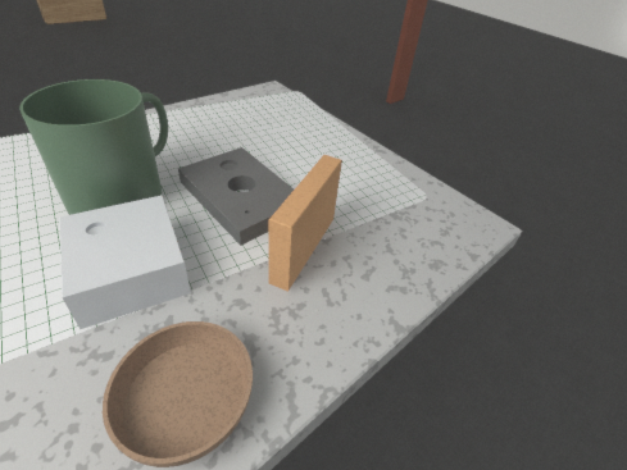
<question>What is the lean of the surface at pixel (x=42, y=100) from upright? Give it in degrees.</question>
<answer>0°</answer>
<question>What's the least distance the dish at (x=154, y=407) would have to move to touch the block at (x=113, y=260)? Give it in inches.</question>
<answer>1.7 inches</answer>
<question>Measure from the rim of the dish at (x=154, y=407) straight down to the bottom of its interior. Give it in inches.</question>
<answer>0.8 inches</answer>
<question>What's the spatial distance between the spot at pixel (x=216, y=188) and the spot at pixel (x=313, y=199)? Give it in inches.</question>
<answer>5.9 inches</answer>
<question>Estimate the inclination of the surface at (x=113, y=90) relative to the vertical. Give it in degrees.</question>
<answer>0°</answer>
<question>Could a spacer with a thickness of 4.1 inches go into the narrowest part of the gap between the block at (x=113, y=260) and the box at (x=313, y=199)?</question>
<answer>no</answer>
